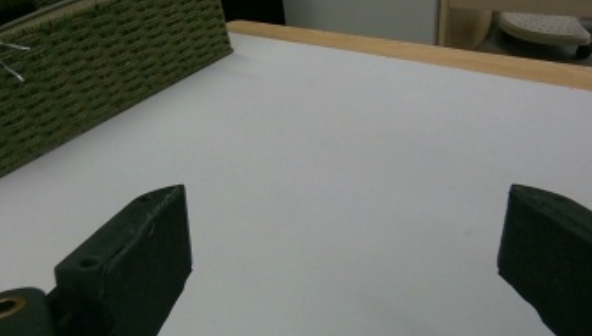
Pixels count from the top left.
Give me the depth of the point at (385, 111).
37.5 centimeters.
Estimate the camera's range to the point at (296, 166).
33.1 centimeters.
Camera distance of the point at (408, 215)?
26.4 centimeters.
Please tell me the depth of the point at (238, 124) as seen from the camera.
40.6 centimeters.
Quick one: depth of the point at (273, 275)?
24.6 centimeters.
